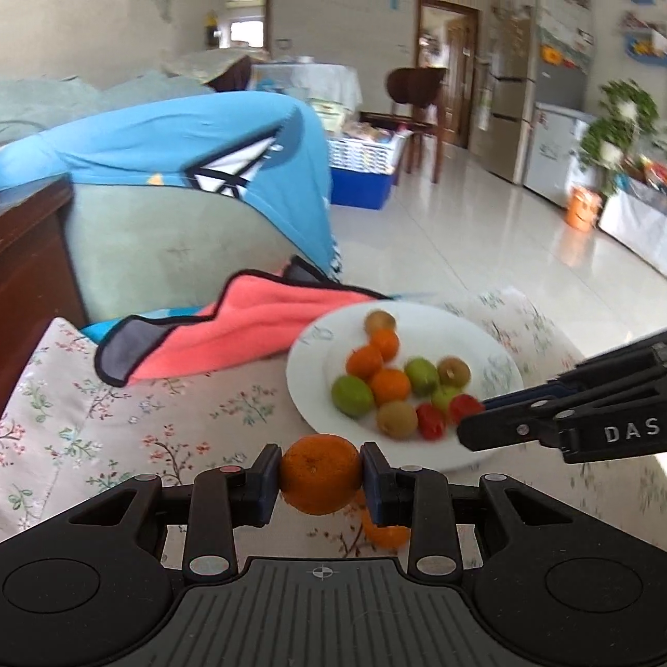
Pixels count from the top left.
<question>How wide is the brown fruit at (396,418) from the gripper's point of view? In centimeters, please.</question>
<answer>3.0 cm</answer>
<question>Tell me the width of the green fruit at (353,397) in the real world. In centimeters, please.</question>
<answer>3.4 cm</answer>
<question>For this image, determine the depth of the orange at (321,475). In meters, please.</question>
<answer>0.131 m</answer>
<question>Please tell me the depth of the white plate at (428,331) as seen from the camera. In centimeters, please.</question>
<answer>37.5 cm</answer>
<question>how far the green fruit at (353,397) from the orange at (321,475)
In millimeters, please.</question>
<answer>155 mm</answer>
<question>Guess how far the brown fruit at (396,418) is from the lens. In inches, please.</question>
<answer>10.6 in</answer>
